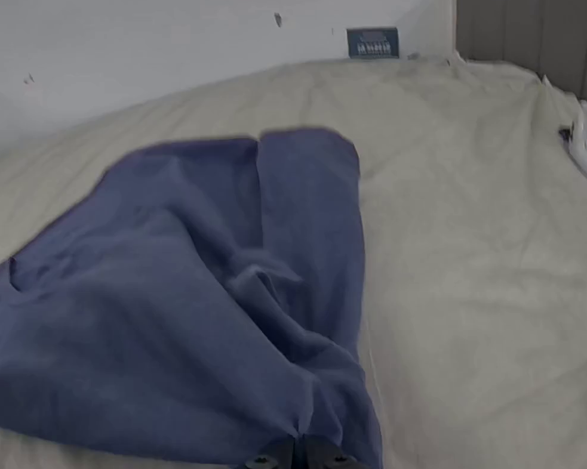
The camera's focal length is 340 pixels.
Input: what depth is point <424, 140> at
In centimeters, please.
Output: Roughly 38.8 cm.
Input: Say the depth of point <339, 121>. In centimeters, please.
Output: I'd say 47.6 cm.
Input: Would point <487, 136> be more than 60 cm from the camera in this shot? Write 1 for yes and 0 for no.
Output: 0
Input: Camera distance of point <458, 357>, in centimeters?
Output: I'd estimate 16.9 cm.
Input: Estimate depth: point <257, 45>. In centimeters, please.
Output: About 105.8 cm.
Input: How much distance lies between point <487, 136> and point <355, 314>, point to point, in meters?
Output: Close to 0.335 m.
